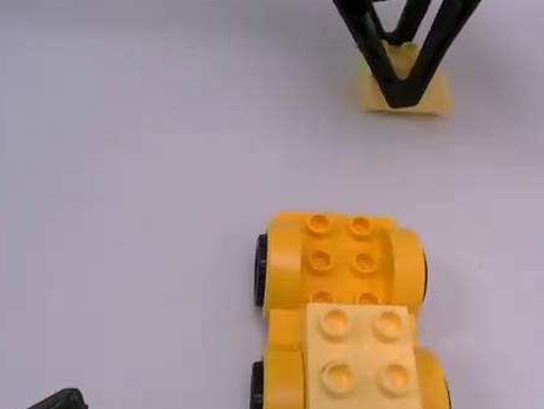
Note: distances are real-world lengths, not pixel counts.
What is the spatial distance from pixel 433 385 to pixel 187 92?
0.185m

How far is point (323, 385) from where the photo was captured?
12.5cm

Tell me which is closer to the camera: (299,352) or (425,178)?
(299,352)

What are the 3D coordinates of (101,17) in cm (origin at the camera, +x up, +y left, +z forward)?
(10.4, 9.4, 28.4)

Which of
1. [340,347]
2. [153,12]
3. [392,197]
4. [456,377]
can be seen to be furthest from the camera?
[153,12]

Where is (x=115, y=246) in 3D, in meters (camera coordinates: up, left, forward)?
(-0.017, 0.062, 0.196)

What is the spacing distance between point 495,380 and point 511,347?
0.017m

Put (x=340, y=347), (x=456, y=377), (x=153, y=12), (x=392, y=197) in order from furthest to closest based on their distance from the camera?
(x=153, y=12) > (x=392, y=197) > (x=456, y=377) > (x=340, y=347)

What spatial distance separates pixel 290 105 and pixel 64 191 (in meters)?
0.116

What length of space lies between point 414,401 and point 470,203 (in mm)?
124

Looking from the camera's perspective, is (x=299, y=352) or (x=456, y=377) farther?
(x=456, y=377)

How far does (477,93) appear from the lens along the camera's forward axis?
0.896ft

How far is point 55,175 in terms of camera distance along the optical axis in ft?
0.705

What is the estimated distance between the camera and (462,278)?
0.197 metres

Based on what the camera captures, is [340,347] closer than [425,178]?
Yes

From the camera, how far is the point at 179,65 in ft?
0.870

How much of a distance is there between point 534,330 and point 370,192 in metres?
0.093

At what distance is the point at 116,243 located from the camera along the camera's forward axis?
19.6 centimetres

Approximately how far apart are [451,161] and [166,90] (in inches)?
5.88

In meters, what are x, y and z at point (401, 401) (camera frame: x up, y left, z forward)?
(-0.054, -0.036, 0.127)

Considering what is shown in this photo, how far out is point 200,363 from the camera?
16.9 cm

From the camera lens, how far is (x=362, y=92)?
260 millimetres

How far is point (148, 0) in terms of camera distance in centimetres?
29.8
